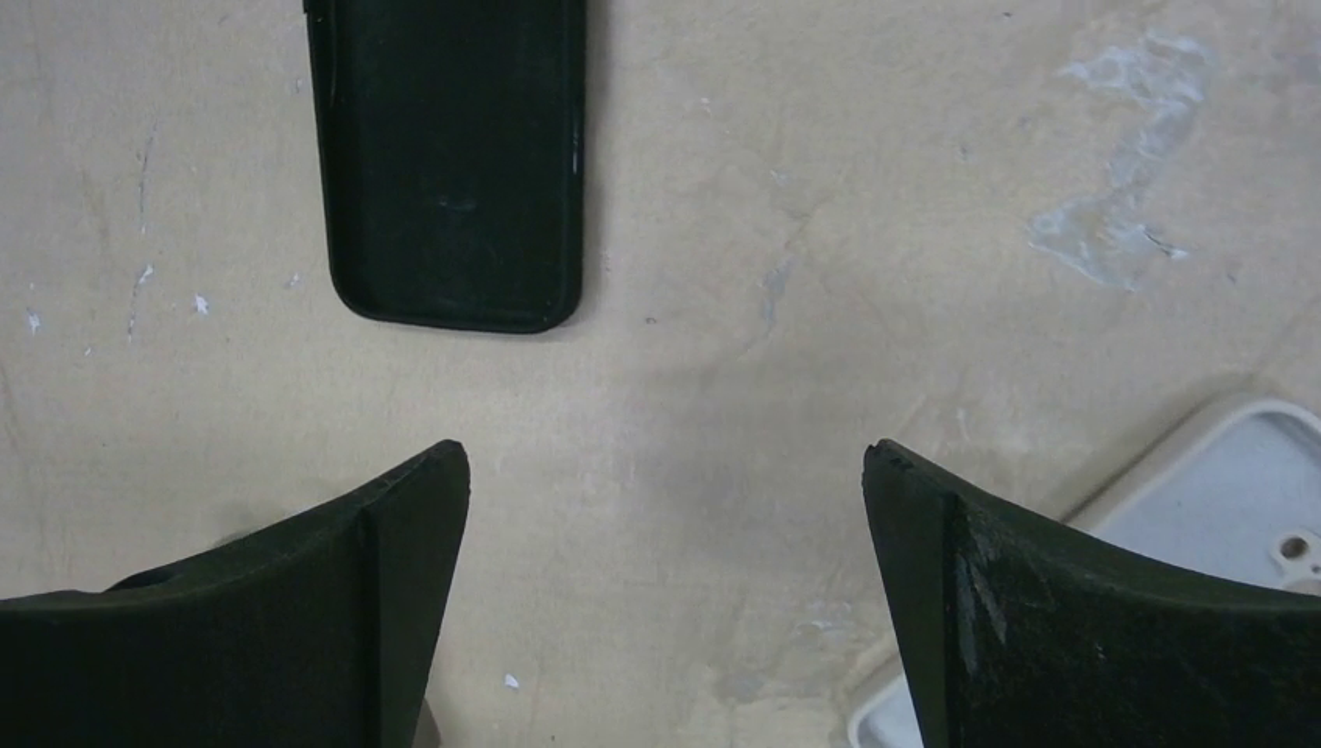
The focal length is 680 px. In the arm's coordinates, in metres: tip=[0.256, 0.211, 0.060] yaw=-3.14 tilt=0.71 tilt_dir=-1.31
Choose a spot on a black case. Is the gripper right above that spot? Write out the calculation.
Black case: pixel (447, 77)
Where the gripper would land: (705, 401)
Error right in the image ≈ -0.071 m
Error up in the image ≈ 0.090 m
Image right, in the arm's axes = (cos(yaw), sin(yaw)) = (cos(-3.14), sin(-3.14)) = (-1.000, -0.002)
Image up, in the arm's axes = (-sin(yaw), cos(yaw)) = (0.002, -1.000)
Move = error right × image right + error up × image up = -0.071 × (-1.000, -0.002) + 0.090 × (0.002, -1.000) = (0.071, -0.090) m
Goal = tip + move = (0.256, 0.211) + (0.071, -0.090) = (0.327, 0.121) m
Distance to move = √(0.071² + (-0.090)²) = 0.115 m
Lined up (within 0.02 m)? 0.115 ≥ 0.02, so no
